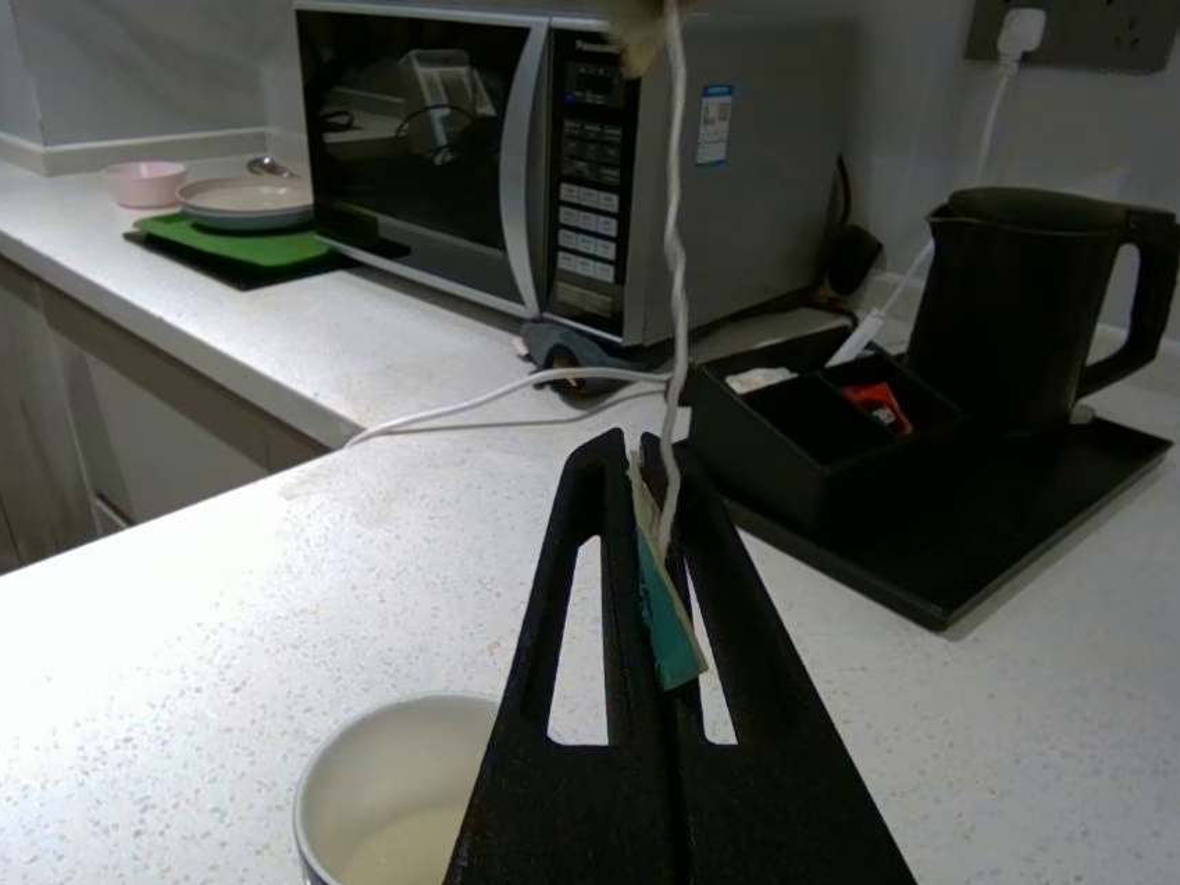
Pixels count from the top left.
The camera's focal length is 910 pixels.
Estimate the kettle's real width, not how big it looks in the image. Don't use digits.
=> seven inches
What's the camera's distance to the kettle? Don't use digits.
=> twenty-four inches
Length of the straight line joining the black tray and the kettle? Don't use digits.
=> six inches
